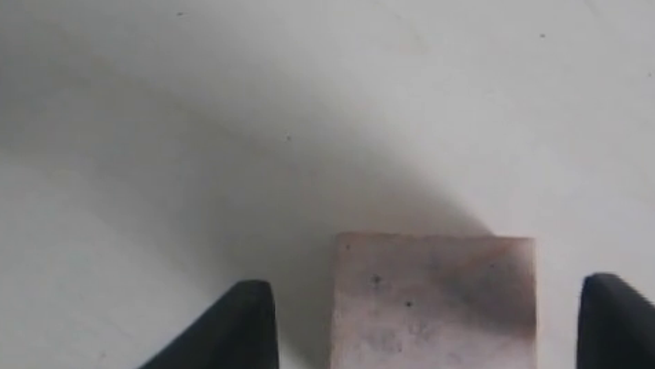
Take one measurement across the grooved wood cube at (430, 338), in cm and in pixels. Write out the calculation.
Actual span: about 3.9 cm
Opposite edges: (332, 337), (535, 340)
Apparent span = sqrt((535 - 332)^2 + (340 - 337)^2) = 203 px
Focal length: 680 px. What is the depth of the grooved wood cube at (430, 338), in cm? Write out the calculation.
Distance = focal length * actual span / apparent span = 680 * 3.9 / 203 = 13.1 cm
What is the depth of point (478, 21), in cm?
18.7
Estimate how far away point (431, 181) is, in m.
0.18
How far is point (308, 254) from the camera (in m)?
0.17
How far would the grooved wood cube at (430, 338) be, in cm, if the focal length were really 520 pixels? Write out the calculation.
Distance = focal length * actual span / apparent span = 520 * 3.9 / 203 = 10.0 cm
